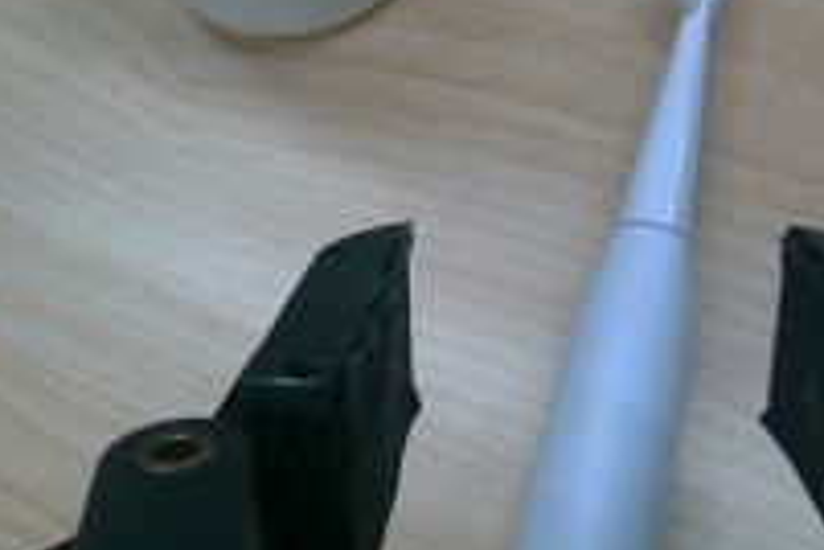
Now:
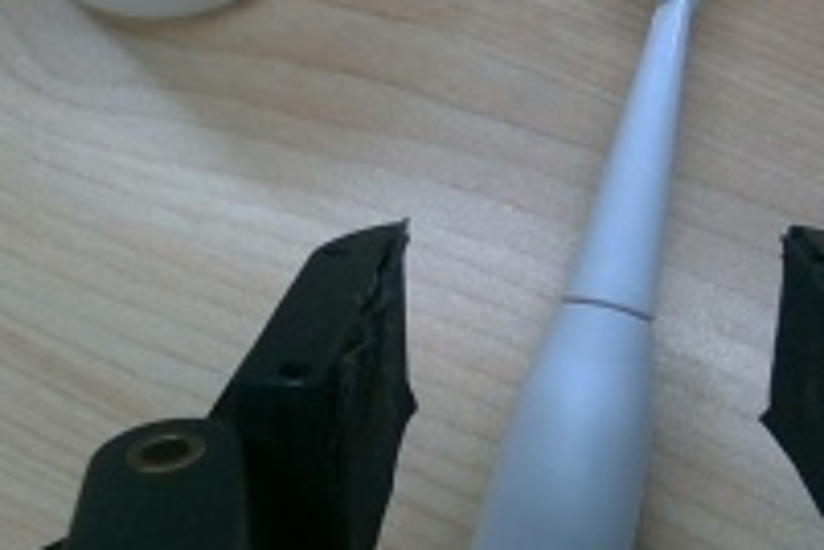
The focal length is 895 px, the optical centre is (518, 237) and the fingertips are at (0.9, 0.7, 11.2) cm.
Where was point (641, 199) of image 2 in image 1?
[677, 152]
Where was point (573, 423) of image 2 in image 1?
[622, 357]
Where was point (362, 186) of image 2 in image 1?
[442, 161]
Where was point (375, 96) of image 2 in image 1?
[453, 94]
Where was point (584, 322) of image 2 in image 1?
[634, 241]
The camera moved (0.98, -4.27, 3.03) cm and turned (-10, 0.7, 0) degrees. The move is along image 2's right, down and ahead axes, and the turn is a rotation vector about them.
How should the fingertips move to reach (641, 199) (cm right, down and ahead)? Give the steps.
Same point in image 1: (677, 152)
Lens distortion: small
Corrected for the turn = (677, 152) rotated by (10, -0.7, 0) degrees = (671, -10)
Disparity in y = -10 - 199 = -209 px
Pixels from centre = -10 - 237 = -247 px
Depth = (focal length * move down - pixels from centre * move ahead) / disparity = (895 * (-4.27) - (-247) * 3.03) / (-209) = (-3821.65 - (-748.41)) / (-209) = -3073.24 / (-209) = 14.7 cm
Right of the camera = (x - centre x) * depth / focal length = (641 - 518) * 14.7 / 895 = 2.0 cm
Down from the camera = (y - centre y) * depth / focal length = (199 - 237) * 14.7 / 895 = -0.6 cm
Offset = (right, down, depth) - fingertips = (2.0, -0.6, 14.7) - (0.9, 0.7, 11.2) = (1.1, -1.3, 3.5) cm
Would closing now pinch that exact spot? no
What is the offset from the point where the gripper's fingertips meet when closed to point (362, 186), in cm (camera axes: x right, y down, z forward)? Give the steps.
Same point in image 1: (442, 161)
Lens distortion: small
Corrected for the turn = (442, 161) rotated by (10, -0.7, 0) degrees = (428, -1)
Disparity in y = -1 - 186 = -187 px
Pixels from centre = -1 - 237 = -238 px
Depth = (focal length * move down - pixels from centre * move ahead) / disparity = (895 * (-4.27) - (-238) * 3.03) / (-187) = (-3821.65 - (-721.14)) / (-187) = -3100.51 / (-187) = 16.6 cm
Right of the camera = (x - centre x) * depth / focal length = (362 - 518) * 16.6 / 895 = -2.9 cm
Down from the camera = (y - centre y) * depth / focal length = (186 - 237) * 16.6 / 895 = -0.9 cm
Offset = (right, down, depth) - fingertips = (-2.9, -0.9, 16.6) - (0.9, 0.7, 11.2) = (-3.8, -1.6, 5.4) cm
Would closing now pinch that exact spot? no
